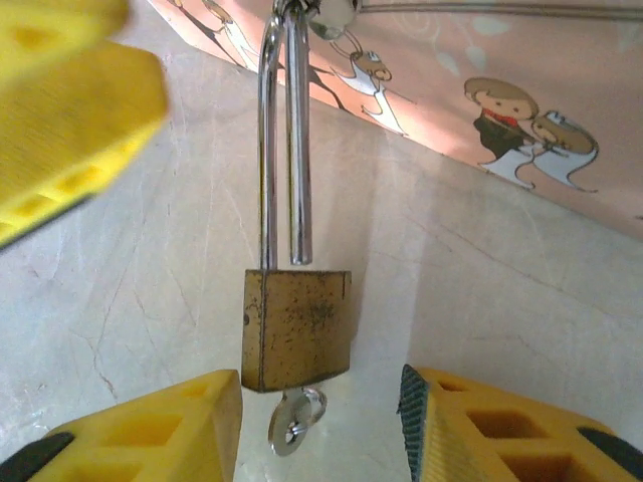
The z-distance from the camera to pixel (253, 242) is 12.8cm.
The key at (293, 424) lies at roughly 9.8cm from the camera.
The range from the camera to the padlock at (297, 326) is 8.7cm.
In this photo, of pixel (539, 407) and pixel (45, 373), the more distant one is pixel (45, 373).
